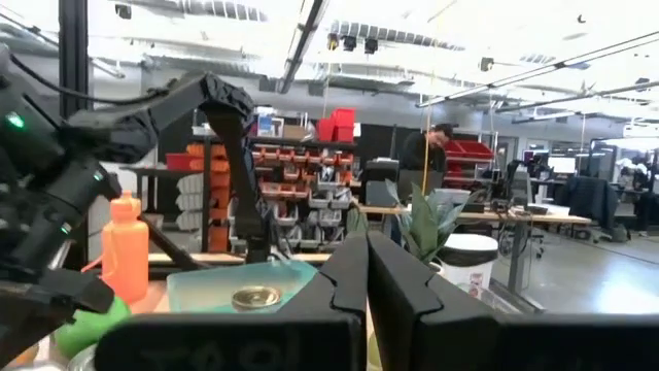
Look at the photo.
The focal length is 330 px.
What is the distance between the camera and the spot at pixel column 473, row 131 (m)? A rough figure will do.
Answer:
5.01 m
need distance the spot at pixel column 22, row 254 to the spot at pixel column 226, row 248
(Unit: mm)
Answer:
2382 mm
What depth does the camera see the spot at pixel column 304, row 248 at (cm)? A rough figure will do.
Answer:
230 cm
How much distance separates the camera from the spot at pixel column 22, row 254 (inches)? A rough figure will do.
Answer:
11 in
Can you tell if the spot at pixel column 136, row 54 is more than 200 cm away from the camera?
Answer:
Yes
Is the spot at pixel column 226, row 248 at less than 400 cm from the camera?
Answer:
Yes
